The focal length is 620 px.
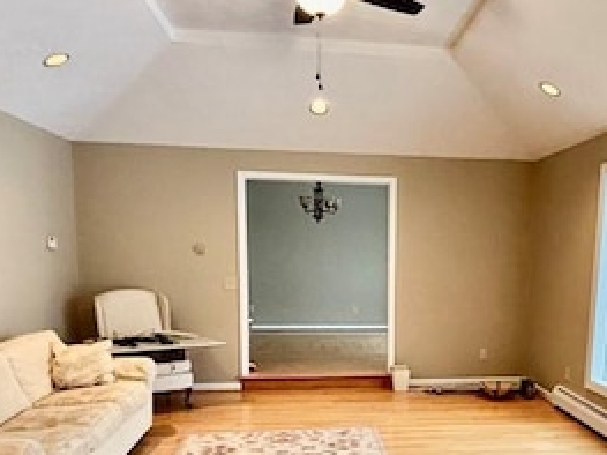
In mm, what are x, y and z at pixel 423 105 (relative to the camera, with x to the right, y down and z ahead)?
(1140, -1081, 5768)

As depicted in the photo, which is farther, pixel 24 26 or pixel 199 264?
pixel 199 264

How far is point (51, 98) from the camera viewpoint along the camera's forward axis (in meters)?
5.34

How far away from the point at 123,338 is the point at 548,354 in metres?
4.03

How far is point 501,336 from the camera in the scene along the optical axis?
251 inches

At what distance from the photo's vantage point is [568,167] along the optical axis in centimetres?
555

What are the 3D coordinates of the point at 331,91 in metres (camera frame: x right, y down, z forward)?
(0.30, -1.14, 5.67)

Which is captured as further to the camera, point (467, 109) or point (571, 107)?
point (467, 109)

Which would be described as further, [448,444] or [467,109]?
[467,109]

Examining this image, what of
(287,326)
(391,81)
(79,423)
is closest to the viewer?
(79,423)

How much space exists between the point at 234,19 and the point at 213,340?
2.94 meters

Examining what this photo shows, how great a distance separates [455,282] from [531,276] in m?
0.83

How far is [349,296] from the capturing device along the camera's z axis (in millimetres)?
10233

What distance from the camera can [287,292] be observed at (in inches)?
402

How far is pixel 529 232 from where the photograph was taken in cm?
640

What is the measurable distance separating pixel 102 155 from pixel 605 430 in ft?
16.9

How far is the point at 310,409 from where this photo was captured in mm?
5477

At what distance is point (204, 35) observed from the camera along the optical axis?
5266mm

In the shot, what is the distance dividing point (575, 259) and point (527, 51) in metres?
1.98

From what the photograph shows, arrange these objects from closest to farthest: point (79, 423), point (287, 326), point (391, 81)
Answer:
point (79, 423), point (391, 81), point (287, 326)

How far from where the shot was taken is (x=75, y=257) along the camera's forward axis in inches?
250

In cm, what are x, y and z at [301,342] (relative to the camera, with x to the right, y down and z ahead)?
(2, 170, 887)

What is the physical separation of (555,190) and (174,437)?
4.12 m
